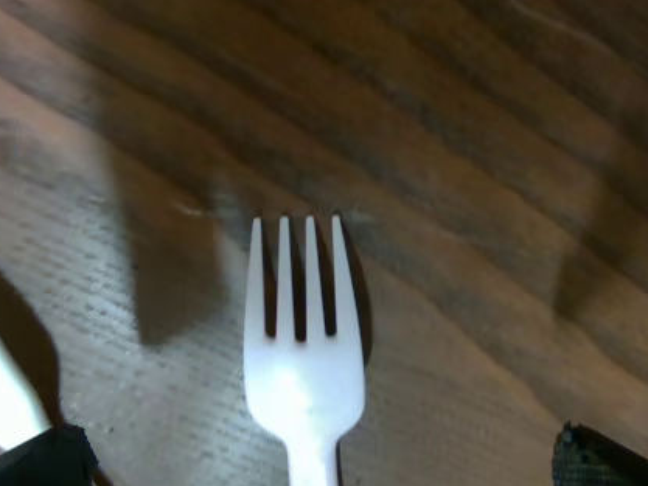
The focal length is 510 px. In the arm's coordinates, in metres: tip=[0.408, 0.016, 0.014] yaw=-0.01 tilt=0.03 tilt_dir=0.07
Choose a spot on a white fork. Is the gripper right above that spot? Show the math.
White fork: pixel (303, 374)
Where the gripper would land: (310, 385)
Offset right in the image ~ -0.001 m
Offset up in the image ~ 0.002 m
Image right, in the arm's axes = (cos(yaw), sin(yaw)) = (cos(-0.01), sin(-0.01)) = (1.000, -0.010)
Image up, in the arm's axes = (-sin(yaw), cos(yaw)) = (0.010, 1.000)
Move = offset right * image right + offset up * image up = -0.001 * (1.000, -0.010) + 0.002 * (0.010, 1.000) = (-0.001, 0.002) m
New position = tip + move = (0.408, 0.016) + (-0.001, 0.002) = (0.407, 0.018) m
Distance to move = sqrt((-0.001)**2 + 0.002**2) = 0.002 m
Lined up (within 0.02 m)? 0.002 < 0.02, so yes
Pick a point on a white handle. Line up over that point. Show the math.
White handle: pixel (314, 482)
Where the gripper would land: (310, 385)
Offset right in the image ~ 0.001 m
Offset up in the image ~ -0.034 m
Image right, in the arm's axes = (cos(yaw), sin(yaw)) = (cos(-0.01), sin(-0.01)) = (1.000, -0.010)
Image up, in the arm's axes = (-sin(yaw), cos(yaw)) = (0.010, 1.000)
Move = offset right * image right + offset up * image up = 0.001 * (1.000, -0.010) + (-0.034) * (0.010, 1.000) = (0.001, -0.034) m
New position = tip + move = (0.408, 0.016) + (0.001, -0.034) = (0.409, -0.018) m
Distance to move = sqrt(0.001**2 + (-0.034)**2) = 0.034 m
Lined up before moving (within 0.02 m)? 0.034 >= 0.02, so no
